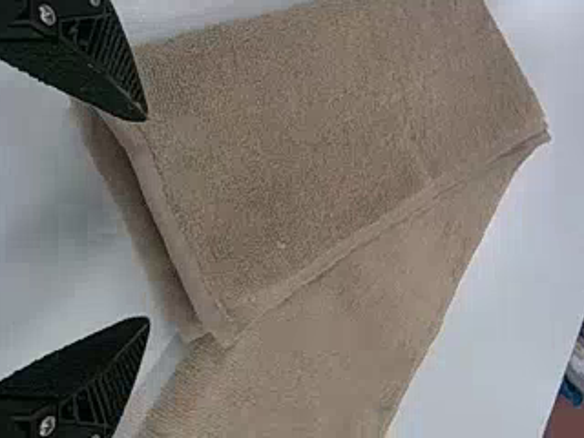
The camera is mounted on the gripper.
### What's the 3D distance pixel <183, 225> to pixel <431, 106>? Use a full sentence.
In the real scene, pixel <183, 225> and pixel <431, 106> are separated by 212 millimeters, point to point.

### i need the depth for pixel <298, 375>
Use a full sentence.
In this image, the depth of pixel <298, 375> is roughly 256 millimeters.

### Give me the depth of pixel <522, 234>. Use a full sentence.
The image puts pixel <522, 234> at a depth of 377 millimeters.

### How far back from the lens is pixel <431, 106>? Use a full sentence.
Pixel <431, 106> lies at roughly 308 millimeters from the camera.

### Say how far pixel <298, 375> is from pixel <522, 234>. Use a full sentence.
The real-world distance between pixel <298, 375> and pixel <522, 234> is approximately 266 millimeters.

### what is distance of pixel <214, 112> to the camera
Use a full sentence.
The camera sees pixel <214, 112> at a depth of 233 millimeters.

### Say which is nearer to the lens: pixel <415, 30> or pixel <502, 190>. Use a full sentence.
Comparing how far pixel <415, 30> and pixel <502, 190> are from the camera, the nearer is pixel <415, 30>.

